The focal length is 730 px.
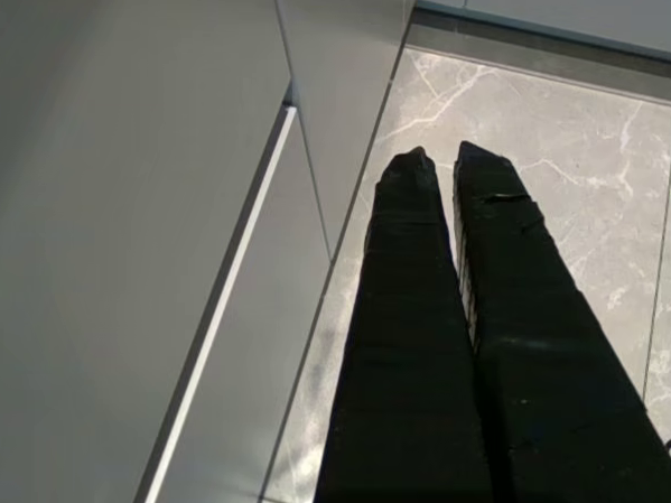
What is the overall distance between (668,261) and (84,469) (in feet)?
2.378

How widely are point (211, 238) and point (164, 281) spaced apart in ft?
0.155

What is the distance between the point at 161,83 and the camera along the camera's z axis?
0.869ft

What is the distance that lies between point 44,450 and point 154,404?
0.088m

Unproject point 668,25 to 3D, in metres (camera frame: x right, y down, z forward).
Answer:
(0.368, -0.251, 0.772)

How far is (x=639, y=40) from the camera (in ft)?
2.650

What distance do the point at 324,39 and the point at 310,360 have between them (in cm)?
42.2

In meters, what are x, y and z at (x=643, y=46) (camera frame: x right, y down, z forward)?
(0.386, -0.257, 0.878)

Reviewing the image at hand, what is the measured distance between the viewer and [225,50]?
31.3 cm

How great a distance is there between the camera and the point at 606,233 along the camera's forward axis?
33.00 inches

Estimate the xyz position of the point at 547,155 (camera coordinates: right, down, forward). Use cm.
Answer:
(25.7, -11.8, 87.1)

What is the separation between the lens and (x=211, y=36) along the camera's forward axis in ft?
0.971

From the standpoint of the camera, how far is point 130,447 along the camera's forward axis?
32.4 centimetres

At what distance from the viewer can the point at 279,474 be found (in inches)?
30.18

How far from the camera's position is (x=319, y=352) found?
805 millimetres

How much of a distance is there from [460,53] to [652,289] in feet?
1.231

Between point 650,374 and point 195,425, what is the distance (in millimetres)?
569

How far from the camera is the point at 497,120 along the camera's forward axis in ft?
2.912
